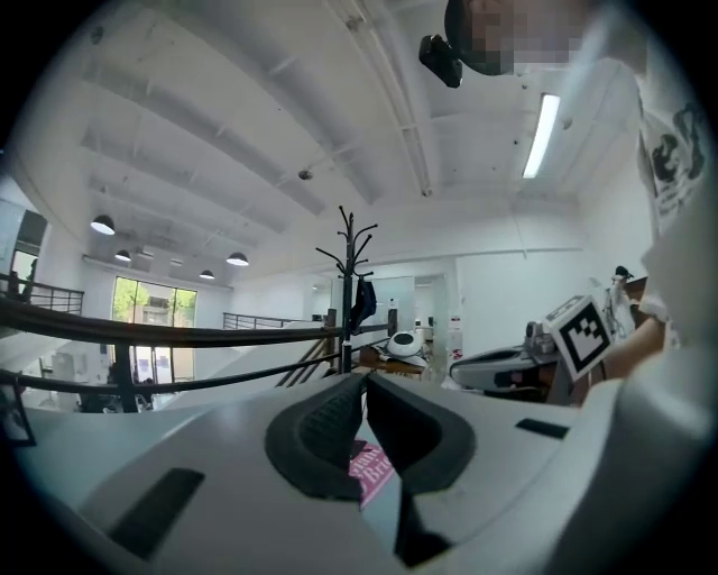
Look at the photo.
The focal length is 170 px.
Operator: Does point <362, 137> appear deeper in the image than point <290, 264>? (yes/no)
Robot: No.
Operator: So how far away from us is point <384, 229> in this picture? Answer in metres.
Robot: 3.24
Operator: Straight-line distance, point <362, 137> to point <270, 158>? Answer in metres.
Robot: 1.68
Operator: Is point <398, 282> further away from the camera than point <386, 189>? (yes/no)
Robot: Yes.
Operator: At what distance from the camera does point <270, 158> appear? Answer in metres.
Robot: 2.37
